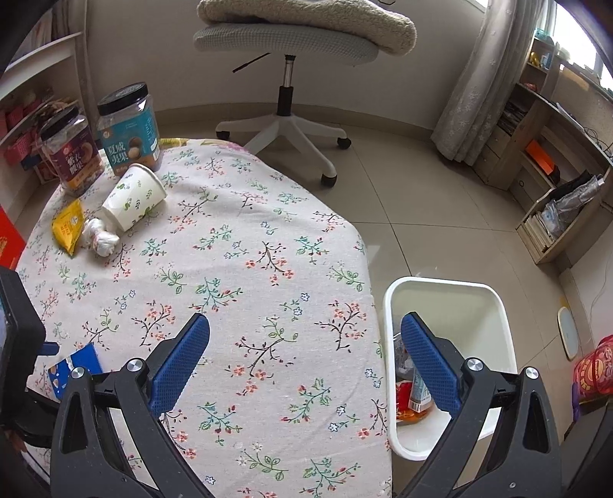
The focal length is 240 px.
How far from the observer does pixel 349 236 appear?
31.6cm

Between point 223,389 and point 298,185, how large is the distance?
364mm

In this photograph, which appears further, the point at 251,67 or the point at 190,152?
the point at 251,67

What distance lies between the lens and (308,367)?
0.205 metres

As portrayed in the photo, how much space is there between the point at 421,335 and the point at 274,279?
0.189 meters

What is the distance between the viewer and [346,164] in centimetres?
90.8

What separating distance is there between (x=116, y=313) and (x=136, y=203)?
0.473ft

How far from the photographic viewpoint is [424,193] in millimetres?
892

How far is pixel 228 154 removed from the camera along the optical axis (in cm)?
39.4

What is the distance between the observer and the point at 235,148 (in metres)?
0.423

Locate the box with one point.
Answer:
(77, 364)

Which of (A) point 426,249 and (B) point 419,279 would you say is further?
(A) point 426,249

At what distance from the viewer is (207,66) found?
32.36 inches

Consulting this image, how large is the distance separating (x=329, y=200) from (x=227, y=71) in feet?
2.853

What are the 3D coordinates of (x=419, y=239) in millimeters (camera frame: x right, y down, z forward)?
(374, -35, 720)

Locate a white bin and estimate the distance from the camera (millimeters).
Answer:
[494,307], 281 millimeters

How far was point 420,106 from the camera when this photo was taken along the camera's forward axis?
110.4cm

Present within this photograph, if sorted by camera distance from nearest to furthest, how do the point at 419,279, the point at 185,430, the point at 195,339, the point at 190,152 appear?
the point at 195,339 < the point at 185,430 < the point at 419,279 < the point at 190,152

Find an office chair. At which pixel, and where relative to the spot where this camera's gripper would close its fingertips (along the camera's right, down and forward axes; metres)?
[287,77], offset (-0.065, -0.630, 0.520)

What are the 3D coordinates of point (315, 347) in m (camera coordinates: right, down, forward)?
(0.008, 0.095, 0.218)
